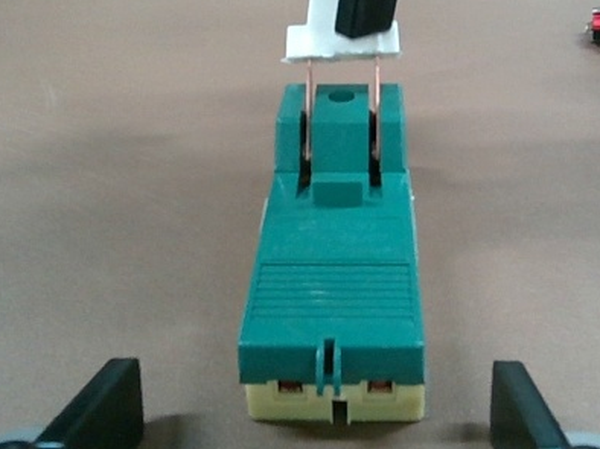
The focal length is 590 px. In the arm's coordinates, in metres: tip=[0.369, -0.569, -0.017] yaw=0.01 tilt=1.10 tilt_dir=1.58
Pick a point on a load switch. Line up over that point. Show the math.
Load switch: at (335, 259)
Spot straight below the gripper: (314, 395)
Offset right in the image ≈ 0.007 m
Offset up in the image ≈ 0.013 m
Image right, in the arm's axes = (cos(yaw), sin(yaw)) = (cos(0.01), sin(0.01)) = (1.000, 0.010)
Image up, in the arm's axes = (-sin(yaw), cos(yaw)) = (-0.010, 1.000)
Move = offset right * image right + offset up * image up = 0.007 * (1.000, 0.010) + 0.013 * (-0.010, 1.000) = (0.007, 0.013) m
New position = tip + move = (0.369, -0.569) + (0.007, 0.013) = (0.376, -0.556) m
Length of the move = sqrt(0.007^2 + 0.013^2) = 0.015 m
Lined up before the move (within 0.02 m)? 0.015 < 0.02, so yes
